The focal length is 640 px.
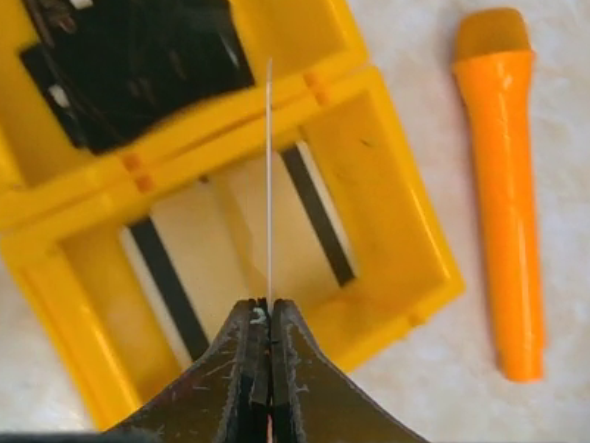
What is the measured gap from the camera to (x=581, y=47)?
0.48 meters

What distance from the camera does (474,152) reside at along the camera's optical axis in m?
0.41

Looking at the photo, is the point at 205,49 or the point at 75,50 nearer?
the point at 75,50

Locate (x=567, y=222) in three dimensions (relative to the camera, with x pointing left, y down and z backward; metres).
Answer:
(-0.196, 0.001, -0.462)

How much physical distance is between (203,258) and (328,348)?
0.265ft

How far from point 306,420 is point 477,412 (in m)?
0.37

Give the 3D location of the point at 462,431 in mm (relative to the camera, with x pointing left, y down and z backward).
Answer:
(-108, 136, -411)

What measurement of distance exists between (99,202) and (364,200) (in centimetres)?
14.9

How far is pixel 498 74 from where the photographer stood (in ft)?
1.26

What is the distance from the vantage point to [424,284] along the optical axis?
1.037 ft

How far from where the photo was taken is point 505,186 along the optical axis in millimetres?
394

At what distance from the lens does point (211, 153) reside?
25.8 cm

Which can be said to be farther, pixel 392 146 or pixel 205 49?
pixel 205 49

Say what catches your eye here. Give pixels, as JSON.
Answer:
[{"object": "thin card", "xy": [271, 192]}]

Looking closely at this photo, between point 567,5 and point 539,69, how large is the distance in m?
0.06

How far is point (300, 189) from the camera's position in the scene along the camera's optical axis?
353 mm

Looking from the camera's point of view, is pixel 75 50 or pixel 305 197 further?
pixel 305 197

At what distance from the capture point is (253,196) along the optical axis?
0.34 m
